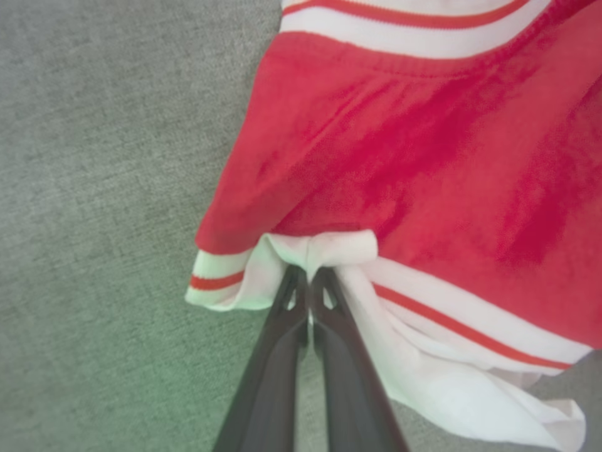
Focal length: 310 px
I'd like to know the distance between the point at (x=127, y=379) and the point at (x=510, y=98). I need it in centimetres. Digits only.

17.0

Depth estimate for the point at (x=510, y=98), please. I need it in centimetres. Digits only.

10.8

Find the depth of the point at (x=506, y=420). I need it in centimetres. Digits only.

10.7

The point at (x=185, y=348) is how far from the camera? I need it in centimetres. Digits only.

11.0

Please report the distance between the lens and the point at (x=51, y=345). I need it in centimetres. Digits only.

10.2

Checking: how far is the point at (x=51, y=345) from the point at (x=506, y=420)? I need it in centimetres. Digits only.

16.0

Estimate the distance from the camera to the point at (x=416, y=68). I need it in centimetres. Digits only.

10.6

